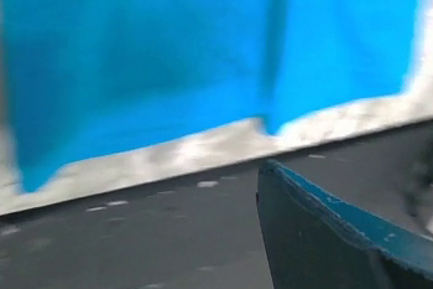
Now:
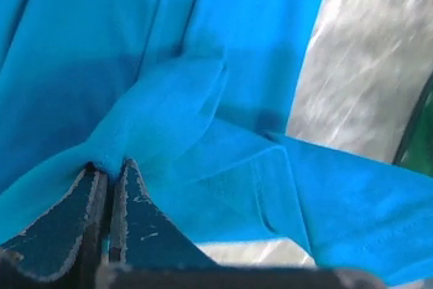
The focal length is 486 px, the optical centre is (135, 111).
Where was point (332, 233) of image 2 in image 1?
moved
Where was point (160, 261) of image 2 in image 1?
on the gripper
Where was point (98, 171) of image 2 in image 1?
on the gripper
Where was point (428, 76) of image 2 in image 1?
out of view
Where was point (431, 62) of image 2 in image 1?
out of view
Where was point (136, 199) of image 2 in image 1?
on the gripper
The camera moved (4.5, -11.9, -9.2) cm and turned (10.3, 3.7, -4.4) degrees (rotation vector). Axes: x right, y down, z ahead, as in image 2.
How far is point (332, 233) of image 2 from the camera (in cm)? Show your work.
Match in image 1: it moved, so can't triangulate
Depth ≈ 20.0 cm
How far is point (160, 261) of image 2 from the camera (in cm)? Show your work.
Match in image 1: it moves with the camera, so can't triangulate
Depth ≈ 3.4 cm
